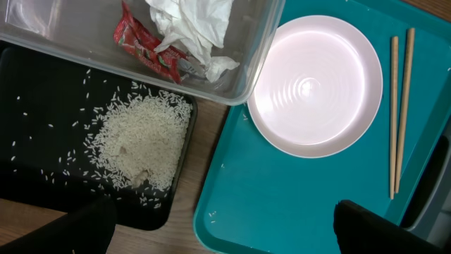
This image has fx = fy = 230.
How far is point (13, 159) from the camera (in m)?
0.306
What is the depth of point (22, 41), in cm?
25.7
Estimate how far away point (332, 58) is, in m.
0.316
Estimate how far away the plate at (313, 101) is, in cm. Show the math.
Physical size ≈ 18.9 cm
Opposite edges: (293, 154), (346, 22)
Size in pixels = √((346 - 293)² + (154 - 22)²) = 142 px
Depth = focal length · physical size / size in pixels = 230 · 18.9 / 142 = 30.6 cm
